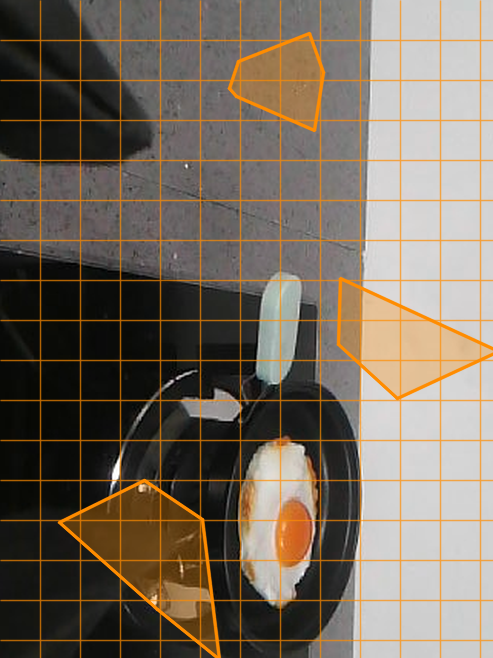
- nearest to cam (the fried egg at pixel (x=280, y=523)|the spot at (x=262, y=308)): the spot at (x=262, y=308)
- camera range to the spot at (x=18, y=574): 4.0 inches
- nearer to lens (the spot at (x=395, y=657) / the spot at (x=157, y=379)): the spot at (x=157, y=379)
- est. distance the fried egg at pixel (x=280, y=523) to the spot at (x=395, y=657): 12.8 inches
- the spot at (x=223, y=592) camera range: 15.9 inches
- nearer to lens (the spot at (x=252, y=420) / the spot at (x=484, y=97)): the spot at (x=252, y=420)
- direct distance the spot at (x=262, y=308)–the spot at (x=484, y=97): 16.1 inches
